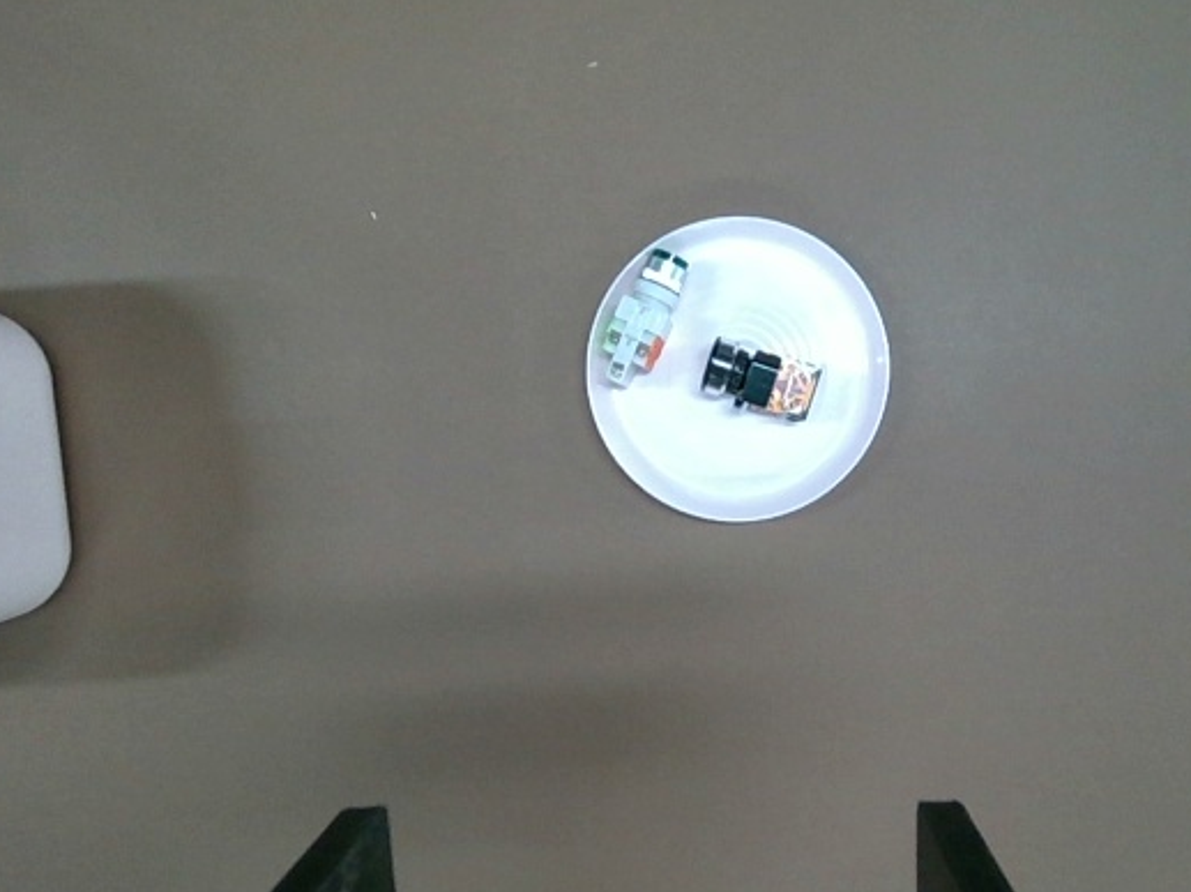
Input: Estimate the camera's range to the plate. Tell me briefly.
Output: About 21.6 inches from the camera.
Input: To pick up the plate, how wide is it across? Tell me briefly.
Output: About 7.2 inches.
